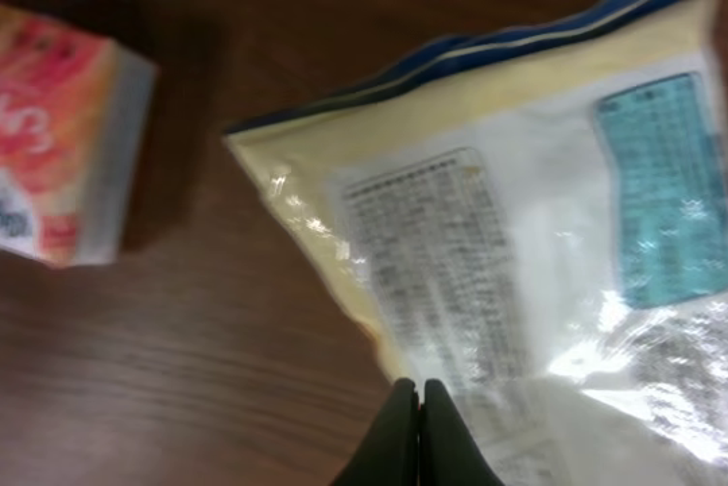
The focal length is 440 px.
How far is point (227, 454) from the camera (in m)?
0.17
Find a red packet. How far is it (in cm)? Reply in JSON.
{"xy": [72, 83], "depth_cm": 13.2}
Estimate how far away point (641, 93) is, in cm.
13.5
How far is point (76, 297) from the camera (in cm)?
17.1
